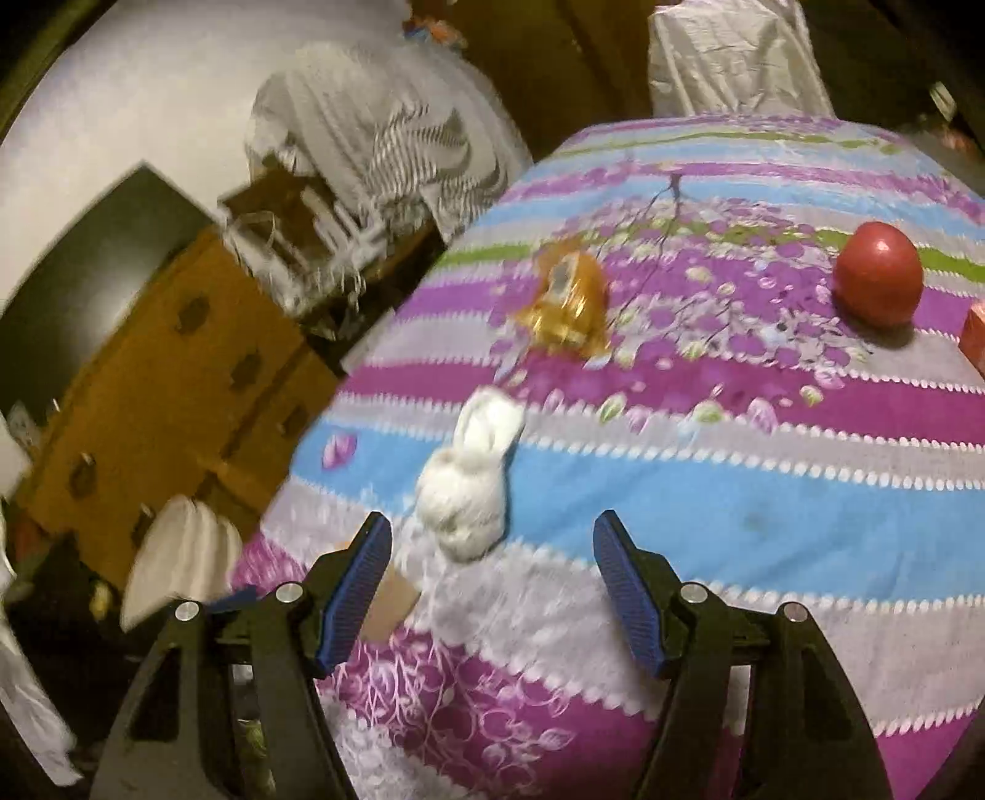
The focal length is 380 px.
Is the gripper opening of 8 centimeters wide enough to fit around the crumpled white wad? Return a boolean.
true
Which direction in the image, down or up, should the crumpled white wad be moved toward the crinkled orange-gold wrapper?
up
